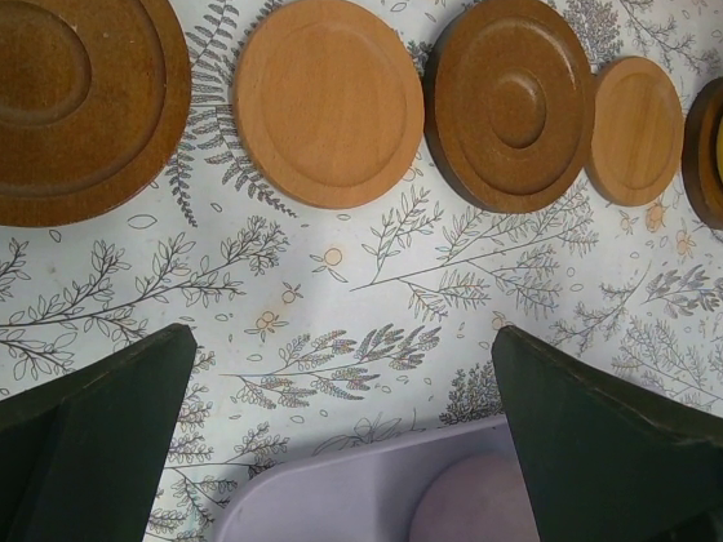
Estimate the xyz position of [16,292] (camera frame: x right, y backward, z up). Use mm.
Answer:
(-125, -177, -8)

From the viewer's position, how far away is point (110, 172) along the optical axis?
179 mm

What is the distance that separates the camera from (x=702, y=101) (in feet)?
1.106

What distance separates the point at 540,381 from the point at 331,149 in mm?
141

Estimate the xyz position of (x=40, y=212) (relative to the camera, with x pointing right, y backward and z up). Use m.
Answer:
(-0.110, -0.169, 0.020)

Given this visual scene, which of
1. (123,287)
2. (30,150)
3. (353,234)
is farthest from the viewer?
(353,234)

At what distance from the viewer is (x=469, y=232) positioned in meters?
0.266

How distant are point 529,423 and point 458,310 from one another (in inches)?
5.74

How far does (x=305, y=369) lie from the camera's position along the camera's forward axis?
0.758ft

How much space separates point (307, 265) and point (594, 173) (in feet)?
0.605

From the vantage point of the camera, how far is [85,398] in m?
0.090

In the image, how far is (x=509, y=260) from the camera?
11.03 inches

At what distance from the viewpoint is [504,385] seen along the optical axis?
14.5 cm

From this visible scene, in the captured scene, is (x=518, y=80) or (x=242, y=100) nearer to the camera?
(x=242, y=100)

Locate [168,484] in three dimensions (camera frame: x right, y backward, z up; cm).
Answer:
(-8.1, -20.8, -9.0)

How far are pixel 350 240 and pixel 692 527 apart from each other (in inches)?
7.20

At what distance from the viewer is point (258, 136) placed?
20.5 cm

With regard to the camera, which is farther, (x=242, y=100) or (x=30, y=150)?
(x=242, y=100)

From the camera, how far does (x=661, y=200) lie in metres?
0.335

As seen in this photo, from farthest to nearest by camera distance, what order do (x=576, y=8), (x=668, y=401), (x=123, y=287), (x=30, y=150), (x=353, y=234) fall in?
1. (x=576, y=8)
2. (x=353, y=234)
3. (x=123, y=287)
4. (x=30, y=150)
5. (x=668, y=401)

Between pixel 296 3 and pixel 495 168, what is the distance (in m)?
0.123

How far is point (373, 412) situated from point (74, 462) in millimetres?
177
